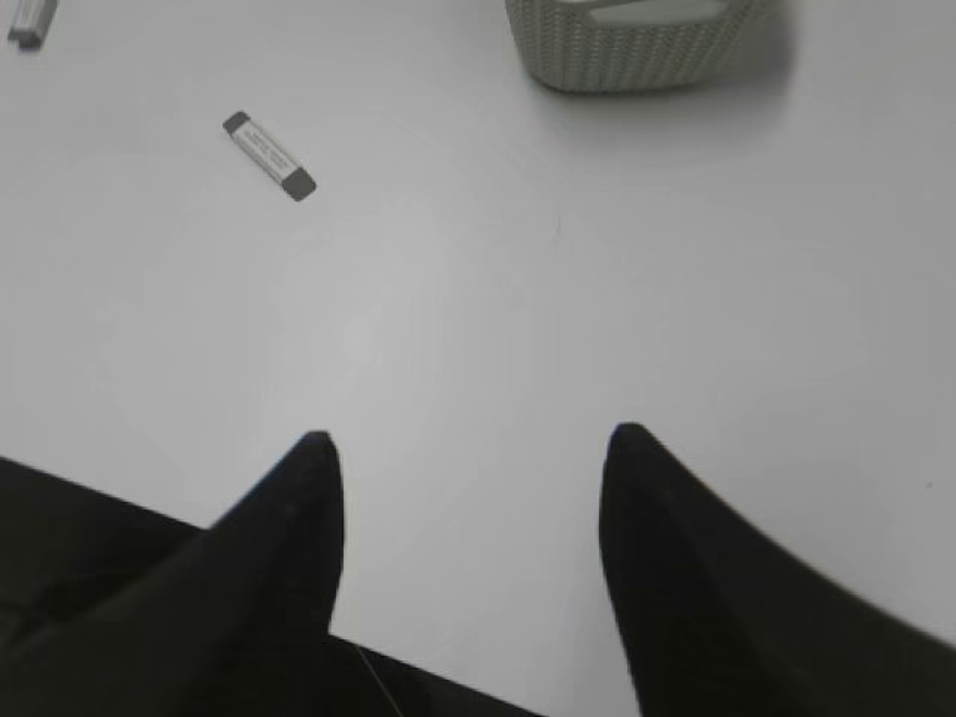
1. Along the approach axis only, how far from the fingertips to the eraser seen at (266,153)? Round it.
about 0.32 meters
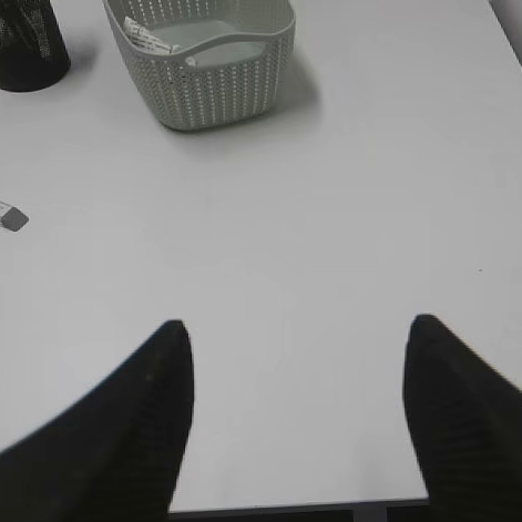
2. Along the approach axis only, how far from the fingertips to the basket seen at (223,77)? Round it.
about 0.37 meters
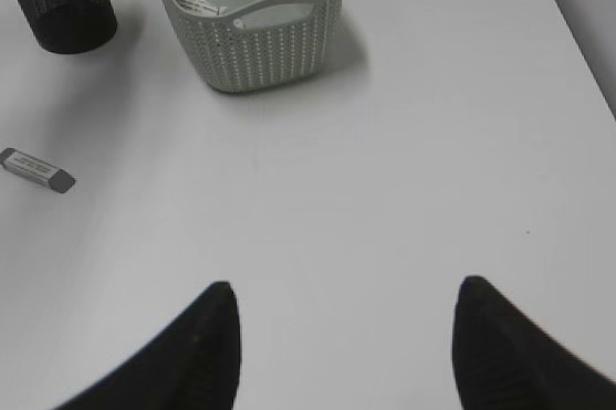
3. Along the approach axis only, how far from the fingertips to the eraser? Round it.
about 0.31 meters
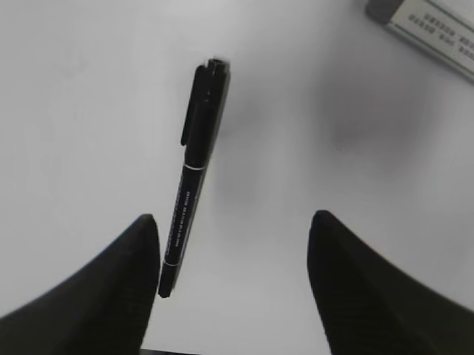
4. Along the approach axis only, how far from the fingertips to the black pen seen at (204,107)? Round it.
about 0.05 meters
